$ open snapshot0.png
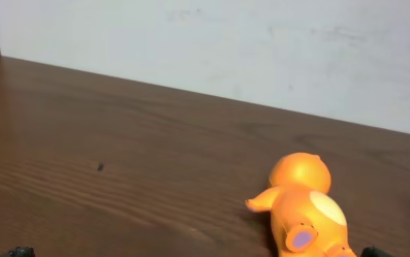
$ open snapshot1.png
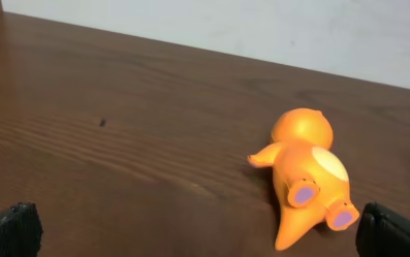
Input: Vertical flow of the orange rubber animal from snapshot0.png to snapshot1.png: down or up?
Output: Up.
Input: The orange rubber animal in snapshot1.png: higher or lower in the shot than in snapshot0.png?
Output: Higher.
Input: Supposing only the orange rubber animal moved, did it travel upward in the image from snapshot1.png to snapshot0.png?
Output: No.
